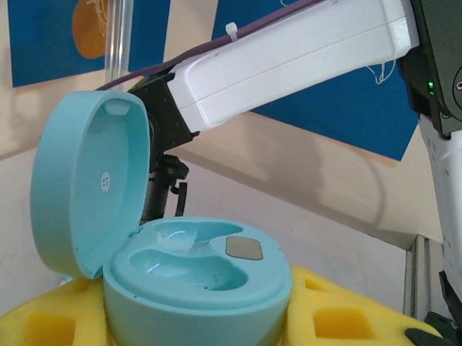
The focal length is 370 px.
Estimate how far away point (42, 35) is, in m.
0.71
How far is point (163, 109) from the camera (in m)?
0.30
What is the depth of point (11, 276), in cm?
45.9
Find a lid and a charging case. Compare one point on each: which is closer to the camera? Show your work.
Lid: pixel (91, 166), depth: about 8.4 cm
Charging case: pixel (213, 295), depth: about 6.2 cm
Depths: 6.2 < 8.4
Closer to the camera: charging case
